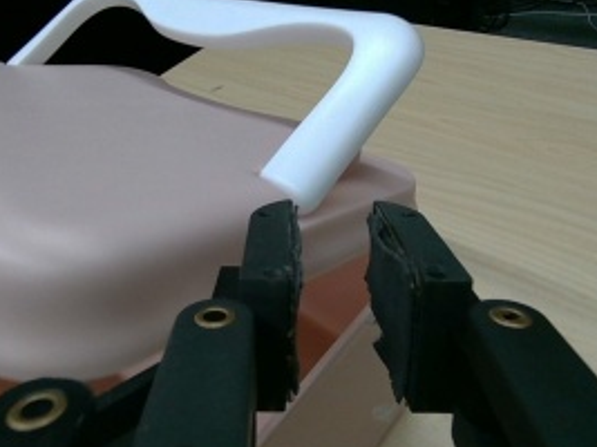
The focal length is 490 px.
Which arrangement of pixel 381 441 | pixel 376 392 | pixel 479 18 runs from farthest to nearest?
1. pixel 479 18
2. pixel 381 441
3. pixel 376 392

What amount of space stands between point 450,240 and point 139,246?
282 mm

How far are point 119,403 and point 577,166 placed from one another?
40.1 cm

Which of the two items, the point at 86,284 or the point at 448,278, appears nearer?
the point at 448,278

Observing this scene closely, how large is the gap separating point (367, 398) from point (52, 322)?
0.484 ft

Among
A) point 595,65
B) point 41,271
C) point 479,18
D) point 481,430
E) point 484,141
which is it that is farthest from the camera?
point 479,18

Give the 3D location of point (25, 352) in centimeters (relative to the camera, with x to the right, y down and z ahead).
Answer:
(-5.6, 2.7, 10.0)

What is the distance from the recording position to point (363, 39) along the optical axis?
173 mm

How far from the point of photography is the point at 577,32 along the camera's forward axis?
1.679m

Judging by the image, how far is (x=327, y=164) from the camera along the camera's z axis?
14.7cm

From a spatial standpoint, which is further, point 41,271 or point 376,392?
point 376,392

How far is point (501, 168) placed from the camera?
0.392 meters

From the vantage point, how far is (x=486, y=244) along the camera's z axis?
0.344 meters

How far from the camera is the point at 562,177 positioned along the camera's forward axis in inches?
14.71

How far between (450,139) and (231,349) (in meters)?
0.403

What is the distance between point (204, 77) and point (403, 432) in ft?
1.602

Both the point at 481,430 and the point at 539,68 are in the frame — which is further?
the point at 539,68

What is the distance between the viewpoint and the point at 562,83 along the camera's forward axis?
45.7cm

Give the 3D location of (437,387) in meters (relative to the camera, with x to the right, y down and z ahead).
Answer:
(0.022, 0.026, 0.079)

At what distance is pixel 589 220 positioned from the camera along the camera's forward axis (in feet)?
1.118

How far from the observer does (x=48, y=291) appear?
9.9 cm

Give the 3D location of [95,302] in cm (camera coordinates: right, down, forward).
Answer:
(-4.3, 1.7, 10.3)

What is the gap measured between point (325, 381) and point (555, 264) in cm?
22.2
